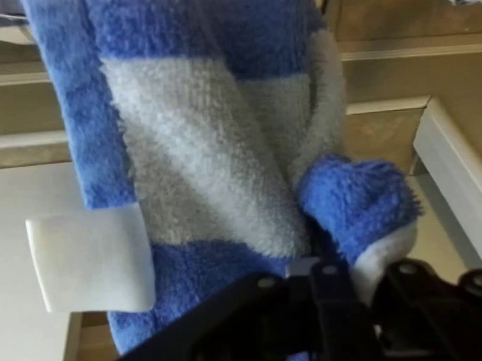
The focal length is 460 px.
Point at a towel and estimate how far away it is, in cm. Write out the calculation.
Location: (251, 169)
Opposite edges: (72, 158), (342, 84)
Size in the image = √((342 - 72)² + (158 - 84)²) = 280 px
Real size ≈ 9.5 cm
Distance from the camera = focal length · real size / size in the image = 460 · 9.5 / 280 = 15.6 cm
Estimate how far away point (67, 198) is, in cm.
120.2
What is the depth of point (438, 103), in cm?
129.7
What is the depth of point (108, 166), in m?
0.15
